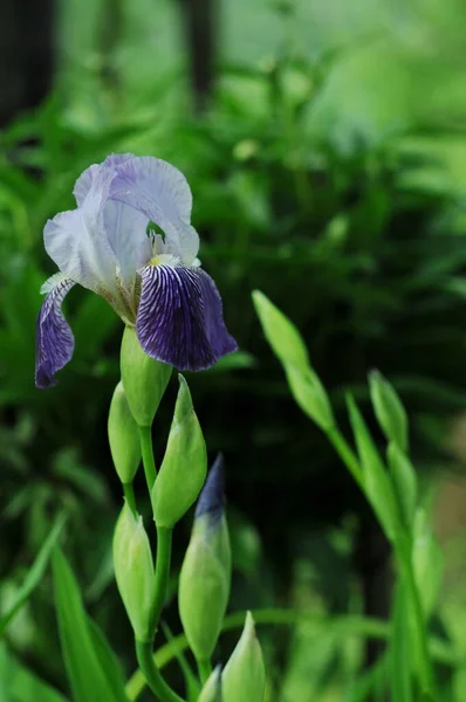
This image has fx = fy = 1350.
- Give me the width of the bud sheath located at <206, 570>, please. Use centimeters.
= 2.0
- The bud sheath located at <206, 570> — how long is it in centimeters?
= 8.6
- Please, the length of the green leaf located at <375, 474> in centimeters?
= 7.5
